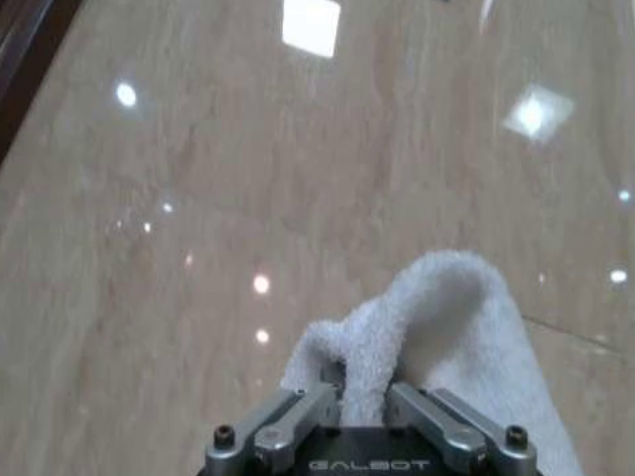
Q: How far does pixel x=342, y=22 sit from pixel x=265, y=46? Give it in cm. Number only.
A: 6.9
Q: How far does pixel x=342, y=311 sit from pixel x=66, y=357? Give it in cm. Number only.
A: 16.9
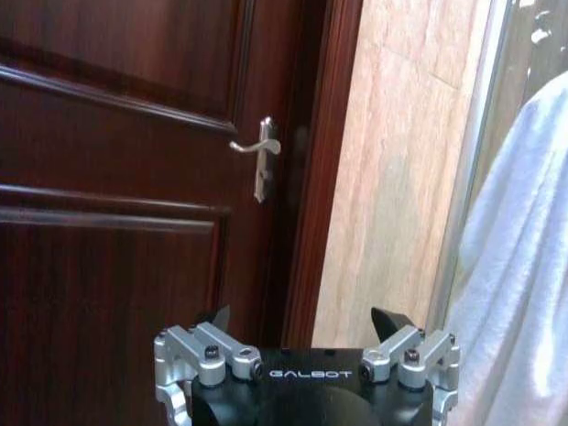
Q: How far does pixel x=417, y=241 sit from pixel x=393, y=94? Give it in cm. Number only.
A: 33.8
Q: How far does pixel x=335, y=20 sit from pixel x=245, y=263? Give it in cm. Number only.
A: 44.9
